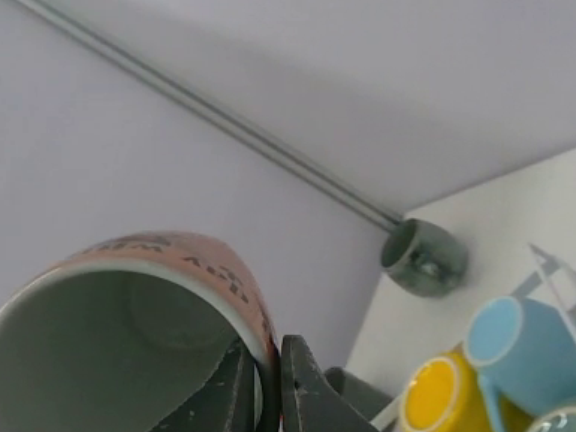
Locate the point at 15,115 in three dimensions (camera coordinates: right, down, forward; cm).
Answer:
(-39.8, -14.6, 86.6)

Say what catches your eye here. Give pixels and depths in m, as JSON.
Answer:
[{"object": "yellow mug", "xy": [443, 410], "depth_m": 0.442}, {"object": "blue mug", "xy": [518, 343], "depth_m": 0.390}]

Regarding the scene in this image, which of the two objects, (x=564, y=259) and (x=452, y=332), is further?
(x=452, y=332)

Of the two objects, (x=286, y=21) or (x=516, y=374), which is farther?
(x=286, y=21)

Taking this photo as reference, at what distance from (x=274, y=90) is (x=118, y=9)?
249 mm

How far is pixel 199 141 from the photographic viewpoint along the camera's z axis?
96.6 centimetres

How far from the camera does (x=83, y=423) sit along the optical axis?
153mm

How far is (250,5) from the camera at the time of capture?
28.88 inches

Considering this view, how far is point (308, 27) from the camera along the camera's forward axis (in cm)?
72.6

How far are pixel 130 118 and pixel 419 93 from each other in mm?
450

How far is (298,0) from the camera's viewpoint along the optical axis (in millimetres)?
694

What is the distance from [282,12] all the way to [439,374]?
0.468m

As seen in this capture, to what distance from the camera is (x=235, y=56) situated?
83.6cm

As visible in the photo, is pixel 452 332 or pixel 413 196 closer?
pixel 452 332

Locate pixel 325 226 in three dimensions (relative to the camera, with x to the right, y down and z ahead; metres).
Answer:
(0.065, 0.019, 1.019)

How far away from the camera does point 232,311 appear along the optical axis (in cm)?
12.3

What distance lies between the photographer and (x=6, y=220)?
2.720 ft

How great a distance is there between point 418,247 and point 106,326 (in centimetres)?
59.9
